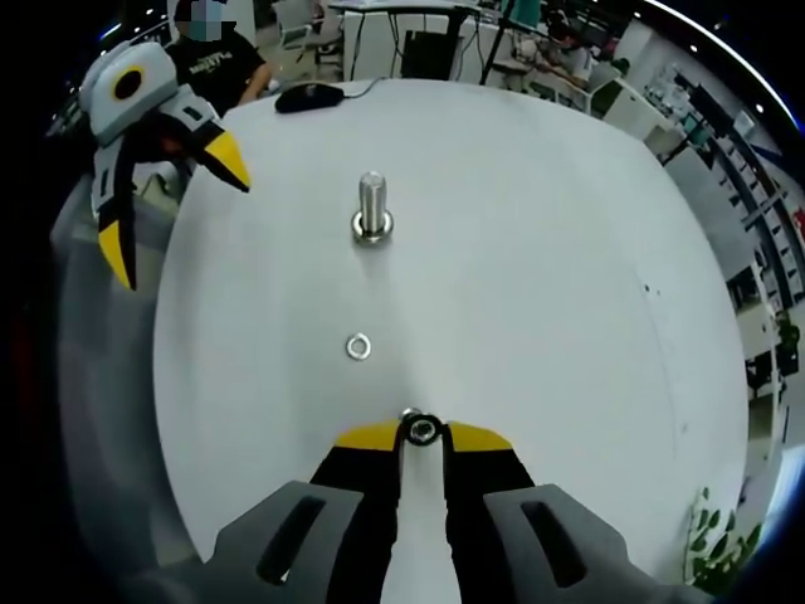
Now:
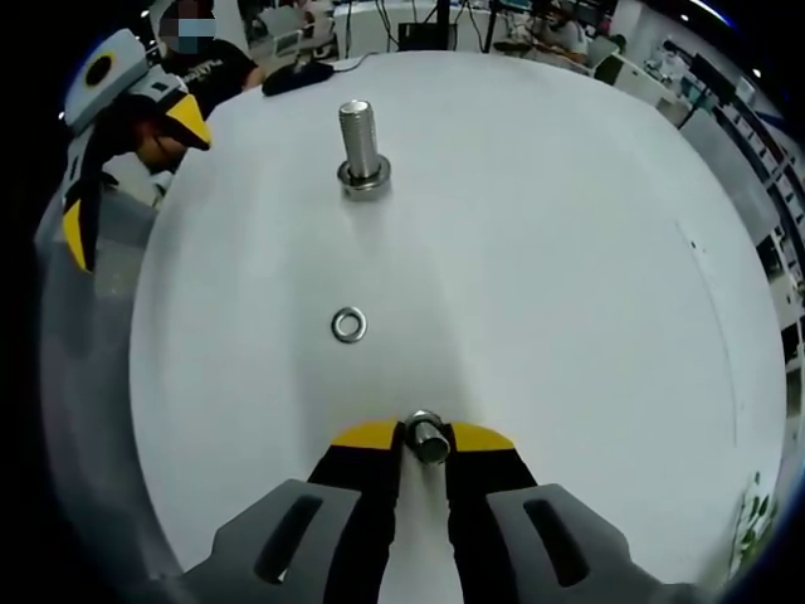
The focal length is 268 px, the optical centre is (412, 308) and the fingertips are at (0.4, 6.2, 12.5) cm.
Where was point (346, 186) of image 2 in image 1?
[356, 235]
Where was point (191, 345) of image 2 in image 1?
[218, 354]
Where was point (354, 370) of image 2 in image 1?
[360, 382]
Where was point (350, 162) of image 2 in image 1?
[361, 215]
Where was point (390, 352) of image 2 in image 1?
[391, 369]
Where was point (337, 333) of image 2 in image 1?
[349, 352]
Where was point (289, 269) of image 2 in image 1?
[309, 300]
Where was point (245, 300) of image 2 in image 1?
[270, 321]
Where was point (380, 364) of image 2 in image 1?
[382, 378]
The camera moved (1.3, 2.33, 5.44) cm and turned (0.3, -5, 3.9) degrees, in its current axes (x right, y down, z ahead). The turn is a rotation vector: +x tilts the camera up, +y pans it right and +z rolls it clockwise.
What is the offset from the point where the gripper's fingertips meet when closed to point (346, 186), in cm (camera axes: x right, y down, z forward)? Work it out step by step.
In image 1: (356, 235)
Lens distortion: too large to triangulate
Depth by eye ~ 15.8 cm
Right of the camera ~ -4.3 cm
Down from the camera ~ -7.9 cm
From the fingertips = (right, down, depth) - fingertips = (-4.3, -7.9, 15.8) - (0.4, 6.2, 12.5) = (-4.7, -14.1, 3.3) cm
Would the fingertips close on that exact spot? no
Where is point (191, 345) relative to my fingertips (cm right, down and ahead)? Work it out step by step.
In image 1: (218, 354)
Lens distortion: too large to triangulate
Depth by eye ~ 13.4 cm
Right of the camera ~ -14.9 cm
Down from the camera ~ 2.5 cm
From the fingertips = (right, down, depth) - fingertips = (-14.9, 2.5, 13.4) - (0.4, 6.2, 12.5) = (-15.3, -3.7, 0.9) cm
Would the fingertips close on that exact spot? no
